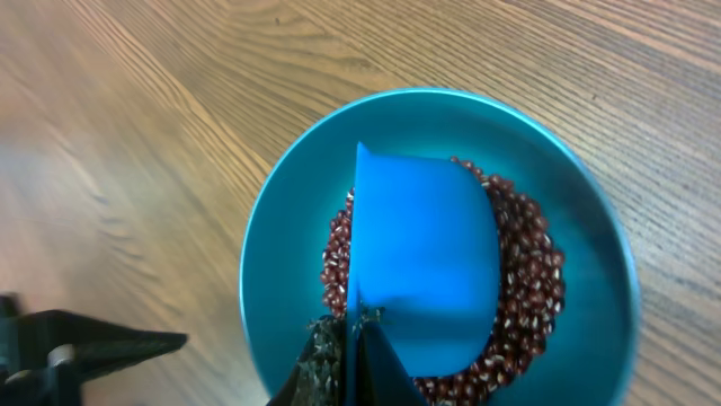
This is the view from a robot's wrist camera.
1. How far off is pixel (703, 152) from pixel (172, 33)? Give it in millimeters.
That's roughly 465 mm.
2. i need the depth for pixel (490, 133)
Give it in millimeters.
Maybe 166 mm.
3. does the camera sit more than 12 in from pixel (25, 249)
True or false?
True.
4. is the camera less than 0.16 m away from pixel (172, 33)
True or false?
False.
